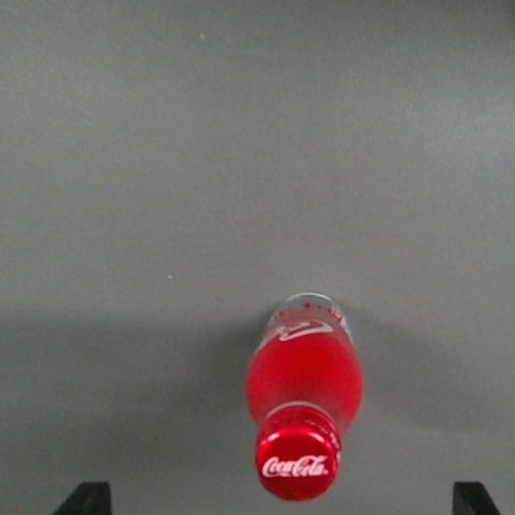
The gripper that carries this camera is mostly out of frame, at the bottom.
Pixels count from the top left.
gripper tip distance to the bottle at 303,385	5.9cm
